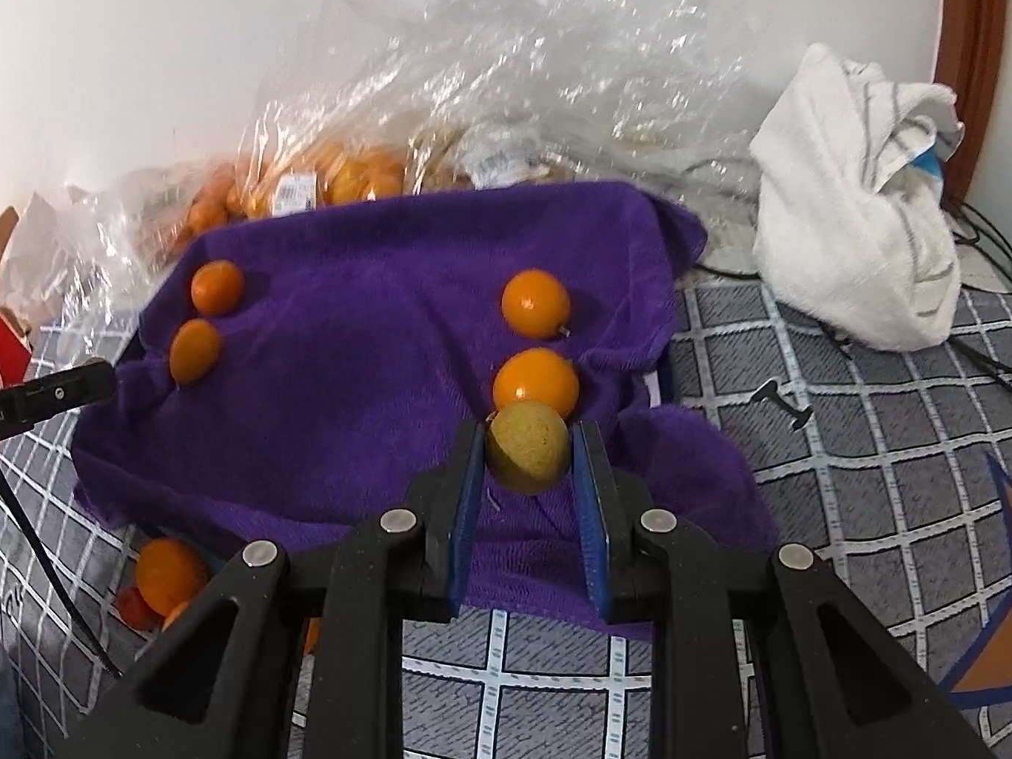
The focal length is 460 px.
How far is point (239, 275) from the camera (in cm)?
26.8
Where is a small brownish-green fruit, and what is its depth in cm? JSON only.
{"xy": [528, 451], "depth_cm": 10.6}
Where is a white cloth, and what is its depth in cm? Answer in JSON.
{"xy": [853, 244], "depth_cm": 16.8}
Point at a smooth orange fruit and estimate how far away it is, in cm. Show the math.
Location: (540, 375)
Opposite edges: (496, 375), (579, 386)
Apparent size = √((579 - 496)² + (386 - 375)²) = 84 px
Real size ≈ 3.3 cm
Distance = focal length · real size / apparent size = 460 · 3.3 / 84 = 18.1 cm
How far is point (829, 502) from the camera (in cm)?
13.8
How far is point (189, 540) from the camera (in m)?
0.149
